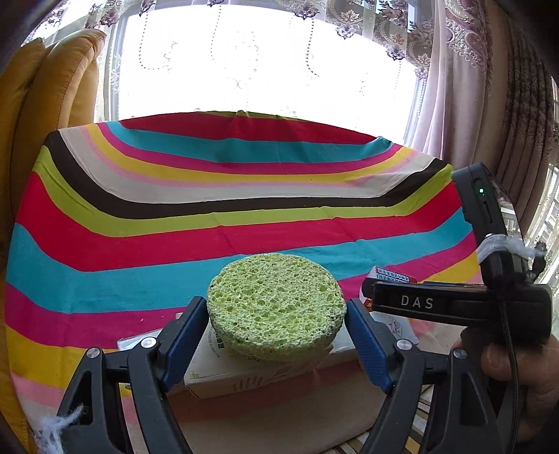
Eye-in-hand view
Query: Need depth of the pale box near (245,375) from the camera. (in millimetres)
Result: 105 millimetres
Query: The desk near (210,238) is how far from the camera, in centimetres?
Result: 27.4 centimetres
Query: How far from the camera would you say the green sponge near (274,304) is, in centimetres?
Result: 10.7 centimetres
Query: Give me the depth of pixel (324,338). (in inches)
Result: 3.6 inches
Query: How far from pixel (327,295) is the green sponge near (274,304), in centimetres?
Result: 3.0 centimetres
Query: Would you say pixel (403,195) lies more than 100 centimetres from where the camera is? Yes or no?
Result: no
